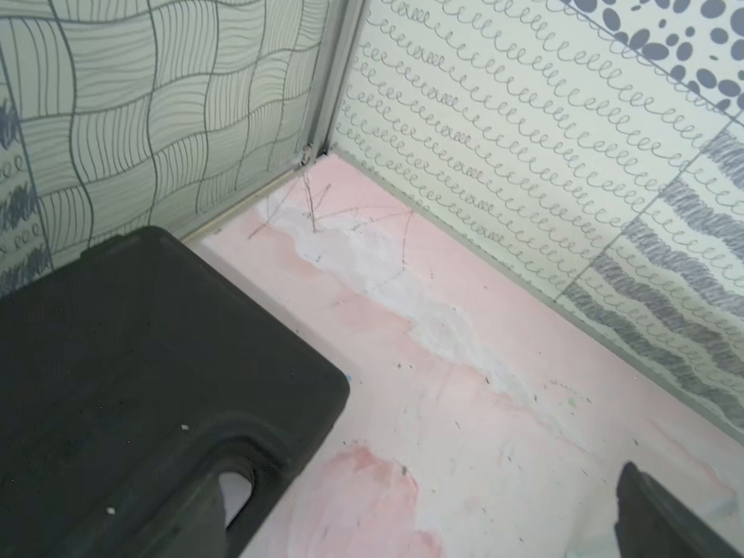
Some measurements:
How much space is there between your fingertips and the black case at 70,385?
My estimate: 21.5 centimeters.
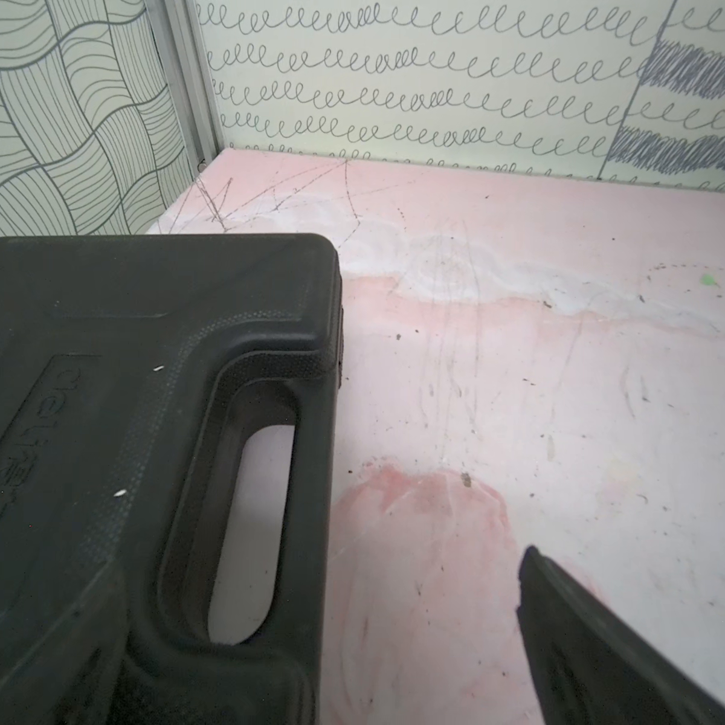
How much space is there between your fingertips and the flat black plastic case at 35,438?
My estimate: 10.0 centimeters.
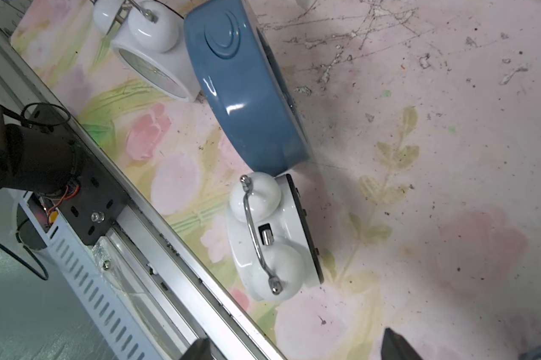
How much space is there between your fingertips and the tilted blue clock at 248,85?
My estimate: 12.6 centimeters.
